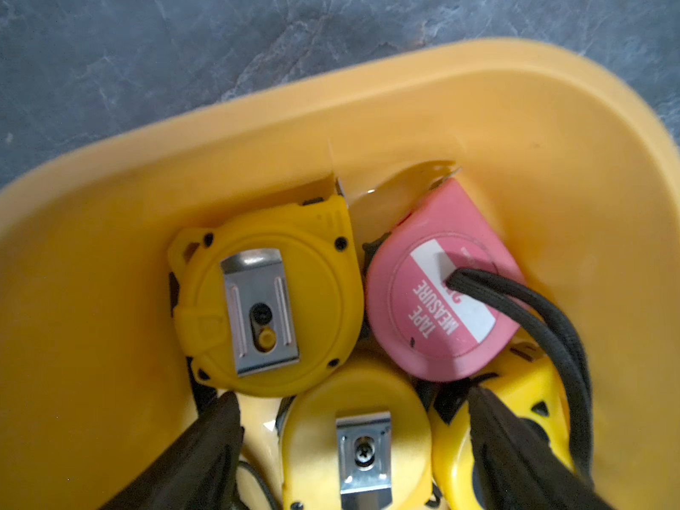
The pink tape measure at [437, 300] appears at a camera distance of 9.8 cm.
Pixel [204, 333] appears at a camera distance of 8.8 cm.
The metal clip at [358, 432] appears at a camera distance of 9.2 cm.
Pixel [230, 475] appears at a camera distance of 9.1 cm.
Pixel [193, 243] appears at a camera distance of 9.1 cm.
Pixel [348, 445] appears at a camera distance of 9.3 cm.
